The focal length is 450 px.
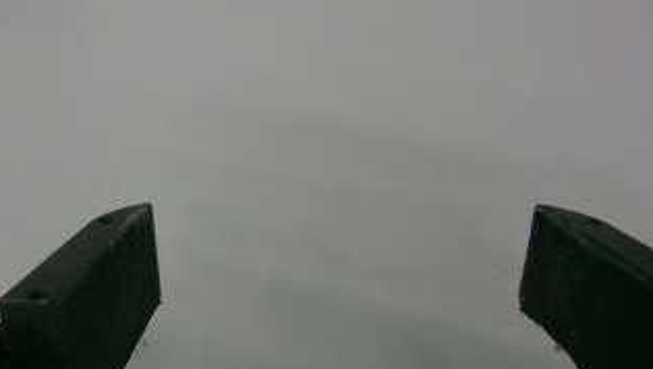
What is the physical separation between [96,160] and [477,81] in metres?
0.149

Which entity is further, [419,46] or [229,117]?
[419,46]

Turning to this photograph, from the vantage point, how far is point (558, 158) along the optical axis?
0.166 metres

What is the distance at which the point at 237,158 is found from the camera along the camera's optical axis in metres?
0.155

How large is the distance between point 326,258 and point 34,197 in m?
0.097

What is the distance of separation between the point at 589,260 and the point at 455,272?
59mm

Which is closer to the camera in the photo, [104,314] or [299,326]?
[104,314]

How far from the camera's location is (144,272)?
0.279 ft

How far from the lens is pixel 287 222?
141 millimetres

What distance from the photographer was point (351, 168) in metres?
0.156

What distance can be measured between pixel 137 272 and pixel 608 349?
82mm

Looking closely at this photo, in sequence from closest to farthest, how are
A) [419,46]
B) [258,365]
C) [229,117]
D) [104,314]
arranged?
[104,314], [258,365], [229,117], [419,46]

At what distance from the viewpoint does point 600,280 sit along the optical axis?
0.076 m

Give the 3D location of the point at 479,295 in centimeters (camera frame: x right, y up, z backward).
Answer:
(4.4, -3.2, -13.2)

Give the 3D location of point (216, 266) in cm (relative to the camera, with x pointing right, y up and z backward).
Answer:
(-3.3, -2.4, -13.0)

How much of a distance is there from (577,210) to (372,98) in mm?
81

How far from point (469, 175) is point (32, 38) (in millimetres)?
187

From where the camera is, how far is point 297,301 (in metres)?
0.126

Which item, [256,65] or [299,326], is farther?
[256,65]

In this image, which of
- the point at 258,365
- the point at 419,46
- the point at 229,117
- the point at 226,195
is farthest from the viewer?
the point at 419,46

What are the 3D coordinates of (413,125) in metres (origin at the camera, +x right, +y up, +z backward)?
(0.032, 0.022, -0.171)

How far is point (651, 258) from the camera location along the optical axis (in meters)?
0.073

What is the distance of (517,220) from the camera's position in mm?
148
